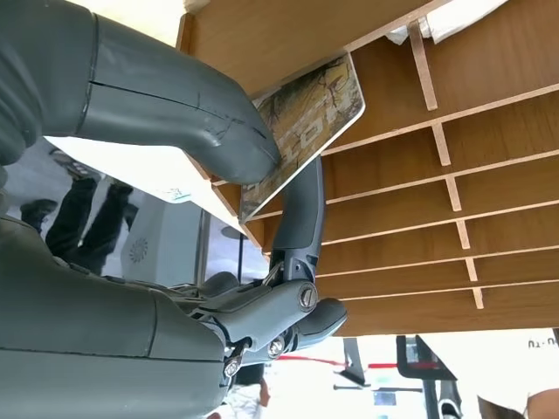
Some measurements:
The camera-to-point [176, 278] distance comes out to 130.3 centimeters.
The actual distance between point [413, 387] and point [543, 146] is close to 604.9 centimeters.
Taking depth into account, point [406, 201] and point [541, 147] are 5.4 centimeters apart.
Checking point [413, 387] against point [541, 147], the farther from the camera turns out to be point [413, 387].
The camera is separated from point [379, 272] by 20.7 centimeters.
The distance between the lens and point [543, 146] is 13.2 centimeters.
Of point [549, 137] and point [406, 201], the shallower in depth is point [549, 137].
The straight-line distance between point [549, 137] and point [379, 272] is 10.3 centimeters.
